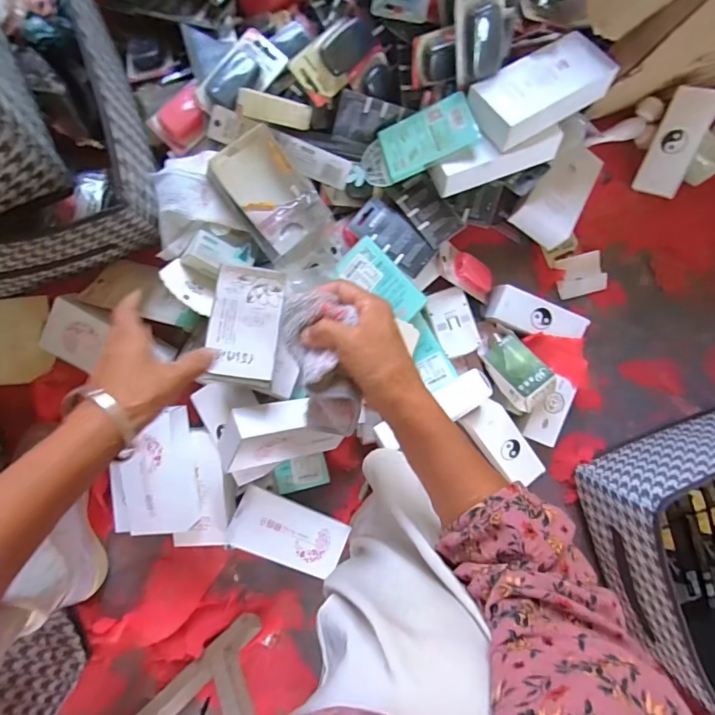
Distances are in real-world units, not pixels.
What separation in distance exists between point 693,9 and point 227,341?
1.871ft

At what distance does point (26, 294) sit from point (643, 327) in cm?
87.9

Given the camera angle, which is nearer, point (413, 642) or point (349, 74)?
point (413, 642)

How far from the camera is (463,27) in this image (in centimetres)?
47.2

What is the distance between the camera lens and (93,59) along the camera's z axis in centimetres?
43.8

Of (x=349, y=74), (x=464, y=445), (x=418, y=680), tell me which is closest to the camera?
(x=418, y=680)

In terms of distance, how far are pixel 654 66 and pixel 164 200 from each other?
1.940ft

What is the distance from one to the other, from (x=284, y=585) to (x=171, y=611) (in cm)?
15.5

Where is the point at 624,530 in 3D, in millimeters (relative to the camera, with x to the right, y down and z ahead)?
(335, 217, 563)

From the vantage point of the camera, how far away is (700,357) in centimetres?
70.4

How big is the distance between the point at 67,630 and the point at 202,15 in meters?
0.802

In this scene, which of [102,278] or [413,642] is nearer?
[413,642]

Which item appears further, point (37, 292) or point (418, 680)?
point (37, 292)

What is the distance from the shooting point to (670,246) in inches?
26.20

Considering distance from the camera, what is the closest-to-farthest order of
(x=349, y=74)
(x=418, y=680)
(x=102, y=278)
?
(x=418, y=680)
(x=349, y=74)
(x=102, y=278)

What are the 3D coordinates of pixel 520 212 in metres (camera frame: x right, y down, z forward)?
(0.215, -0.191, 0.590)

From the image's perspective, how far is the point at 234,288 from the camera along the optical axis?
46.5cm

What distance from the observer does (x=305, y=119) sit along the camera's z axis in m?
0.531

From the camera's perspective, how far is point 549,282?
0.668 metres

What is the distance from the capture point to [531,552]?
0.305 m

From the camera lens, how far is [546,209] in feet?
1.927

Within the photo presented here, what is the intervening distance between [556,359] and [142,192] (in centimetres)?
55.6

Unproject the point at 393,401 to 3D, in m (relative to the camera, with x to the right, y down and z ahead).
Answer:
(0.027, 0.033, 0.334)
